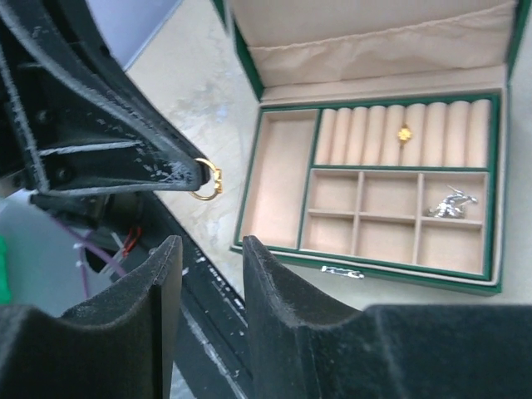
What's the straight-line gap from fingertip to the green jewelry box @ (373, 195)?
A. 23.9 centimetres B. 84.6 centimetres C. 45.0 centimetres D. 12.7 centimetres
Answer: A
